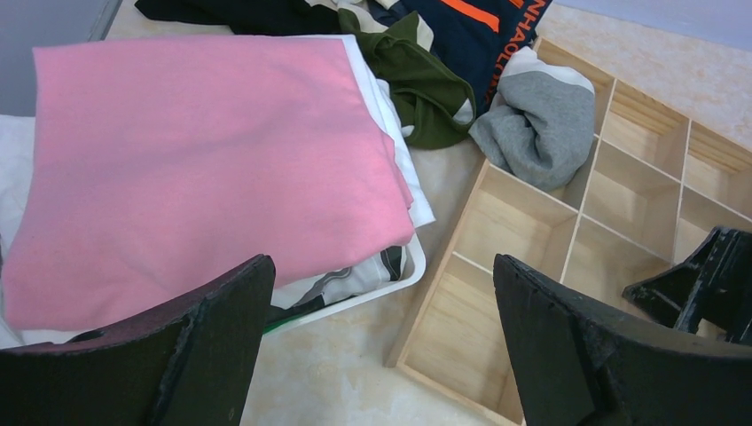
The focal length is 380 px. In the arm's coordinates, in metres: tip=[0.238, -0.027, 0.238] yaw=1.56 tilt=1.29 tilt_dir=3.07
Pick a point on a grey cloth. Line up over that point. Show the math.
Grey cloth: at (531, 135)
Spot straight below the gripper: (334, 331)
Gap right in the image ≈ 0.186 m
Gap up in the image ≈ 0.189 m
Image right, in the arm's axes = (cos(yaw), sin(yaw)) = (cos(1.56), sin(1.56)) = (0.011, 1.000)
Image up, in the arm's axes = (-sin(yaw), cos(yaw)) = (-1.000, 0.011)
Move = gap right * image right + gap up * image up = 0.186 * (0.011, 1.000) + 0.189 * (-1.000, 0.011) = (-0.187, 0.188) m
Target = tip + move = (0.238, -0.027) + (-0.187, 0.188) = (0.051, 0.161) m
Length of the move = sqrt((-0.187)^2 + 0.188^2) = 0.265 m
Lined up before moving (within 0.02 m)? 0.265 >= 0.02, so no
